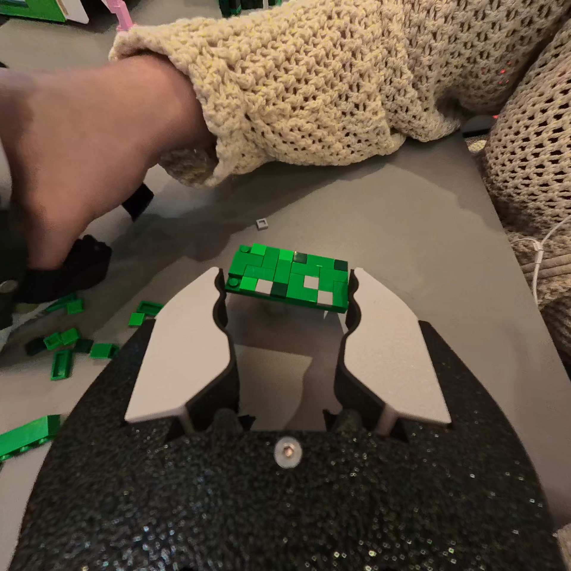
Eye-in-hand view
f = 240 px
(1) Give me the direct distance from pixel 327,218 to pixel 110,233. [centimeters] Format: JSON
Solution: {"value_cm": 16.9}
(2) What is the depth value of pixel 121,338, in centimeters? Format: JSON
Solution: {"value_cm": 14.8}
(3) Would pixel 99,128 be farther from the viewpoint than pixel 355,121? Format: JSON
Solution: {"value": false}
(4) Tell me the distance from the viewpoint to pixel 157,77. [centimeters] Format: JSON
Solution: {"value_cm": 11.4}
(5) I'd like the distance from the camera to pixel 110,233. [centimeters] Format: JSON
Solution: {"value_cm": 18.0}
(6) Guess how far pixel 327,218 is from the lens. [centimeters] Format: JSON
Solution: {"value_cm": 20.0}
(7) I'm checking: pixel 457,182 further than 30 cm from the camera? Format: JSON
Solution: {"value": false}
